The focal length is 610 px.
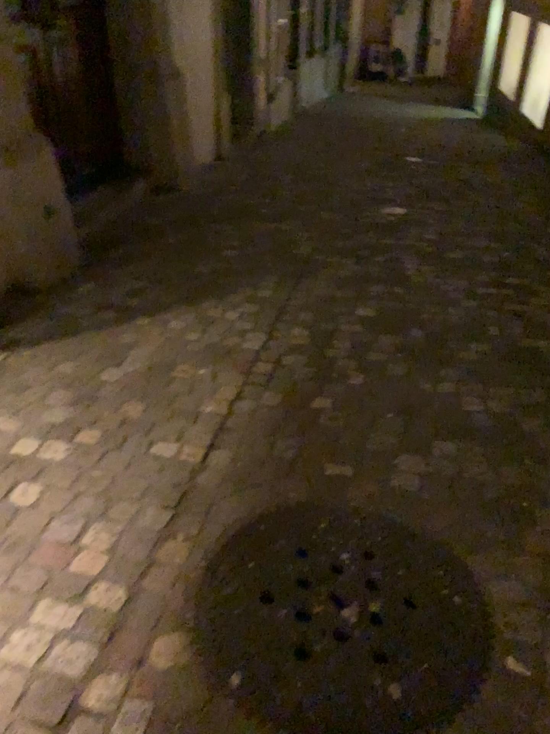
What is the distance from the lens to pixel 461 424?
7.11ft

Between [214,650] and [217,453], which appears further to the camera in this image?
[217,453]

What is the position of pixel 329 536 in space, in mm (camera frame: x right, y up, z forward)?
(155, -492, 1701)

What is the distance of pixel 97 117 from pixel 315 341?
8.54ft

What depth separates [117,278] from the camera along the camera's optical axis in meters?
3.30

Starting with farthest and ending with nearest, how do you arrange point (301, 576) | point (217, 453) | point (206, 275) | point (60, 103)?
point (60, 103), point (206, 275), point (217, 453), point (301, 576)

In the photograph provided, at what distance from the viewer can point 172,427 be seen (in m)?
2.13

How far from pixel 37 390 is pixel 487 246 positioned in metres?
3.02

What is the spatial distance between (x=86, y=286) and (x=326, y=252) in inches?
58.7

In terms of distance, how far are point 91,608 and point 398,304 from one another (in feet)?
7.11

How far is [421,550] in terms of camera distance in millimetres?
1653

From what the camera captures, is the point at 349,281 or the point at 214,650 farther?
the point at 349,281

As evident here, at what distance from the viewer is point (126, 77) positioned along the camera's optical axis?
167 inches

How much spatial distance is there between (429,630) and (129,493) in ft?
3.02

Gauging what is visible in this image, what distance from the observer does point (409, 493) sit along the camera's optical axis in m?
1.86

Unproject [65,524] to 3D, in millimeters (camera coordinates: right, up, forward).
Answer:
(-577, -459, 1696)

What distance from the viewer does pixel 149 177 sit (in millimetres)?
4719

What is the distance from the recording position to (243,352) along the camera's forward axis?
8.63 feet

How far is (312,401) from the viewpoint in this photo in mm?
2297

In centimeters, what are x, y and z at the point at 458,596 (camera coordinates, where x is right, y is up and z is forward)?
(46, -59, 151)

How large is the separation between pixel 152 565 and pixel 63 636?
28 cm

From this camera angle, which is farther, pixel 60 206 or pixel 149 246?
pixel 149 246

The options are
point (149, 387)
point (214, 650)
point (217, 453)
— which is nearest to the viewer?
point (214, 650)
